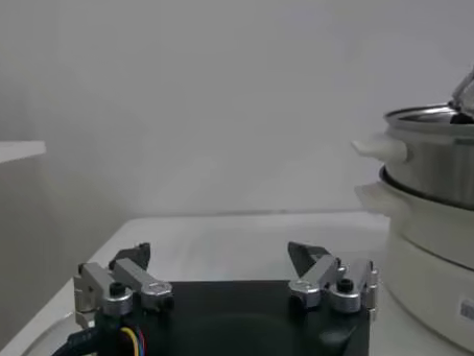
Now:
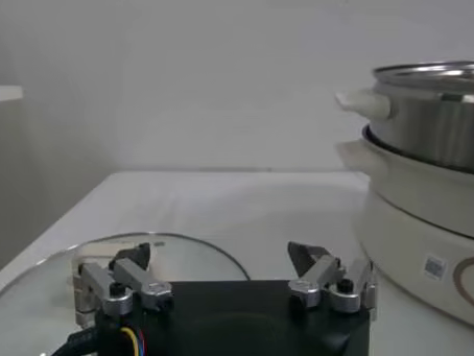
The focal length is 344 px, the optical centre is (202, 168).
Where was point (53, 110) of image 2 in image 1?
[69, 160]
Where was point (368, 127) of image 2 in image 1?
[384, 170]
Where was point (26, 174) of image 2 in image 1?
[41, 224]
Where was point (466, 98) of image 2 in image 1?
out of view
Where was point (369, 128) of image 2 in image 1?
[385, 171]
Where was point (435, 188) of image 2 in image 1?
[460, 229]
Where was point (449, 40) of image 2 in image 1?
[450, 80]
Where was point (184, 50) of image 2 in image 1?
[195, 100]
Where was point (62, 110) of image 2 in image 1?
[77, 160]
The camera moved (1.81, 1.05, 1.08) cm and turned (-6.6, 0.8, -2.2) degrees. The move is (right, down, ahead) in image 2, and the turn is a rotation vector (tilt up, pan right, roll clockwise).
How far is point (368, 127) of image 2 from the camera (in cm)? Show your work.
In image 1: (384, 170)
Lens distortion: small
Corrected for the turn = (384, 170) rotated by (6.6, -0.8, 2.2) degrees = (379, 137)
Disparity in x = 379 - 368 = 11 px
Pixels from centre = 379 - 202 = 177 px
Depth = (focal length * move right - pixels from centre * move ahead) / disparity = (344 * 1.81 - 177 * 1.08) / 11 = (622.64 - 191.16) / 11 = 431.48 / 11 = 39.2 cm
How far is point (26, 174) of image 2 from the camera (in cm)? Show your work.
In image 1: (41, 224)
Lens distortion: small
Corrected for the turn = (41, 224) rotated by (6.6, -0.8, 2.2) degrees = (36, 178)
Disparity in x = 36 - 26 = 10 px
Pixels from centre = 36 - 202 = -166 px
Depth = (focal length * move right - pixels from centre * move ahead) / disparity = (344 * 1.81 - (-166) * 1.08) / 10 = (622.64 - (-179.28)) / 10 = 801.92 / 10 = 80.2 cm
